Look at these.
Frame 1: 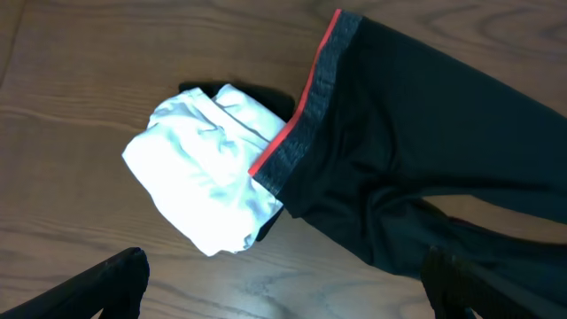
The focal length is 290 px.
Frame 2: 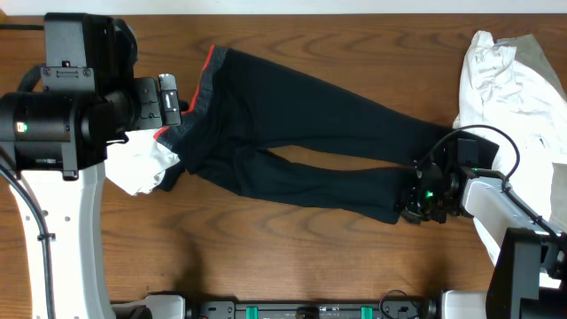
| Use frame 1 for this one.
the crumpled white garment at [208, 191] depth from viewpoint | 0.377m |
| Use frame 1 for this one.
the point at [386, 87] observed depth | 0.467m |
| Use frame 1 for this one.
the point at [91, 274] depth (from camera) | 0.072m |
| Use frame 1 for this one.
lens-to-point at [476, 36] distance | 0.475m |
